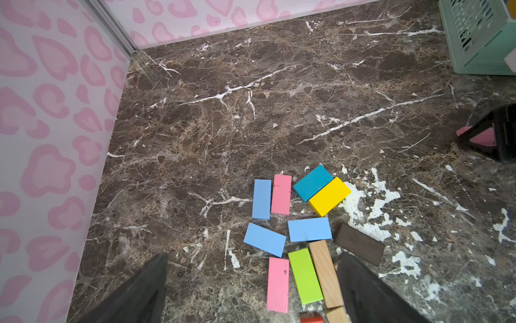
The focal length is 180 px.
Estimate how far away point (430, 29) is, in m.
0.384
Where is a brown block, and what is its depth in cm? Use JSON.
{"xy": [359, 244], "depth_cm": 25.4}
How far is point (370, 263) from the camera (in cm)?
24.7
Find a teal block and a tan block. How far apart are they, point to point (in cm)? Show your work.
Teal block: pixel (312, 183), depth ≈ 29.4 cm
Tan block: pixel (325, 273), depth ≈ 24.7 cm
Offset across the image ≈ 11.0 cm
Depth offset = 29.4 - 24.7 = 4.7 cm
Distance = √(offset across the image² + depth offset²) = √(11.0² + 4.7²) = 12.0 cm
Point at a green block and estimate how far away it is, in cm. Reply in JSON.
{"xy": [305, 276], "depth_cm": 24.9}
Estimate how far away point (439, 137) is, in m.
0.303
